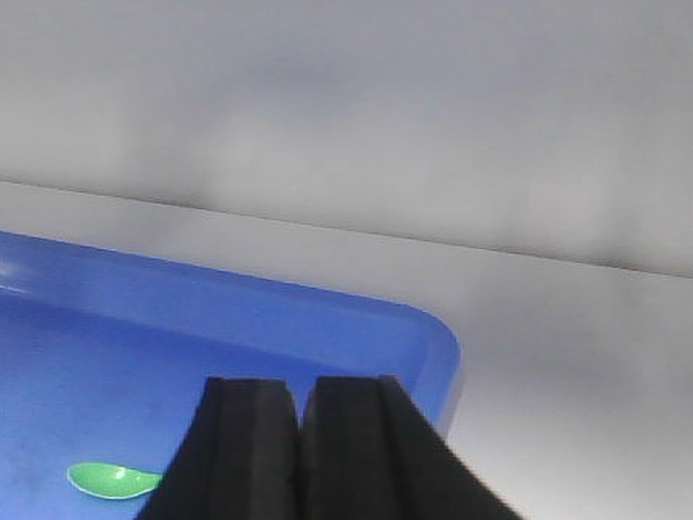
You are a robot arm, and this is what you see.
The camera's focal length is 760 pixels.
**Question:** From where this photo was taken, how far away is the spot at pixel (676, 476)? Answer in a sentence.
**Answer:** The spot at pixel (676, 476) appears at a camera distance of 12.8 in.

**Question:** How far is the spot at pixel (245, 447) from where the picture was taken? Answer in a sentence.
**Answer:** The distance from the camera to the spot at pixel (245, 447) comes out to 3.8 in.

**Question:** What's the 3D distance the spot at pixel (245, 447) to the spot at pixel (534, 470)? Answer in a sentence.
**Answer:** Going straight from the spot at pixel (245, 447) to the spot at pixel (534, 470) covers 10.0 in.

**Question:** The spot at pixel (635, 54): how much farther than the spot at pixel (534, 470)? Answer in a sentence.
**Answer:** The spot at pixel (635, 54) sits deeper in the scene than the spot at pixel (534, 470), by 4.0 in.

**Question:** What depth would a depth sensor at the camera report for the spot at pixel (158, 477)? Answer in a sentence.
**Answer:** The spot at pixel (158, 477) appears at a camera distance of 12.2 in.

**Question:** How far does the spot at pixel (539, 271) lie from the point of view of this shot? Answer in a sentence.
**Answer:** The spot at pixel (539, 271) appears at a camera distance of 18.6 in.

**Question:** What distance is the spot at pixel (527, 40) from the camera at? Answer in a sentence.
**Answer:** As far as I can tell, the spot at pixel (527, 40) is 17.3 in from the camera.

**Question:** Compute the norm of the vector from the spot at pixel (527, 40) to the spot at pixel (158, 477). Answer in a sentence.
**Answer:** The distance of the spot at pixel (527, 40) from the spot at pixel (158, 477) is about 12.2 in.

